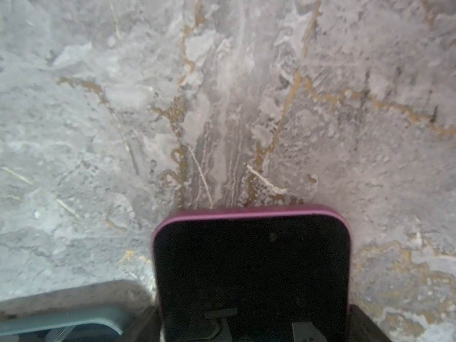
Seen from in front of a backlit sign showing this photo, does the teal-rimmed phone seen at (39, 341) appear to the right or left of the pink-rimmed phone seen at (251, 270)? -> left
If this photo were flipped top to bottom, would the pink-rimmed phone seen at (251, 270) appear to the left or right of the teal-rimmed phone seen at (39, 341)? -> right
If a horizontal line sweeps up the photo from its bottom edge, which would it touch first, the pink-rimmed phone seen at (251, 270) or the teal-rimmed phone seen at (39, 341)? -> the teal-rimmed phone
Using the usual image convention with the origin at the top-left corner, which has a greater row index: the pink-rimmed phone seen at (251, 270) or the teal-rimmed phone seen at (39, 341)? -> the teal-rimmed phone
